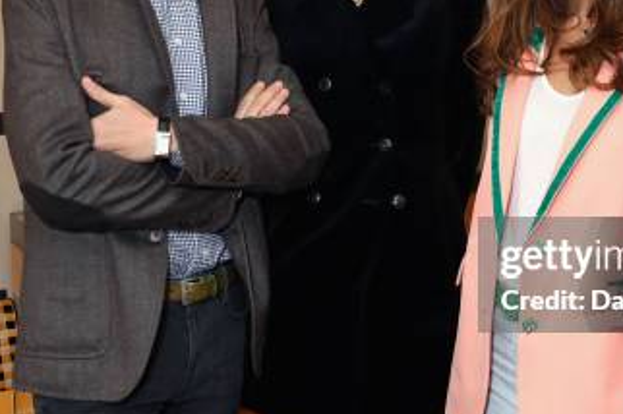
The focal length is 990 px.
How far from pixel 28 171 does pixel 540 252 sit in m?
0.72

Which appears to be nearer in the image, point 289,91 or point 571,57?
point 571,57

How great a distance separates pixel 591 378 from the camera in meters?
1.25

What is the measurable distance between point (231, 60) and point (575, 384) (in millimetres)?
744

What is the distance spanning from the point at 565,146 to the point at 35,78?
0.75 m

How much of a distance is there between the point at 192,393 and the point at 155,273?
22 cm

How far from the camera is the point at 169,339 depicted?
1.54m

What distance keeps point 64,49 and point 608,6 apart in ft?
2.54

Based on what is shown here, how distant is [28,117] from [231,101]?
33 centimetres

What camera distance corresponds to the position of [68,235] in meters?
1.48

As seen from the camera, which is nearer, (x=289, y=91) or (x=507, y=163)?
(x=507, y=163)

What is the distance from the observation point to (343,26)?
1.70 meters

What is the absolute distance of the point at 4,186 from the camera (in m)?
4.07

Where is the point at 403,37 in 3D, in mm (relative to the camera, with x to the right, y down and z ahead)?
(157, -290, 1681)

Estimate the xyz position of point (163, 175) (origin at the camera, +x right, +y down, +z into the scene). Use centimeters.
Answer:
(-22, -5, 147)

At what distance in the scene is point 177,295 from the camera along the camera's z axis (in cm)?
154

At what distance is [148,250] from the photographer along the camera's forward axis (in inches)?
58.8

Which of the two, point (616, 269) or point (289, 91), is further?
point (289, 91)

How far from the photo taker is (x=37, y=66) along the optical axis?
1436 mm

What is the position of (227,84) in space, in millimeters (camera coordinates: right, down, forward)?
(-136, -199, 1604)

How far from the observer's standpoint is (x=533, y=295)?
1313 millimetres
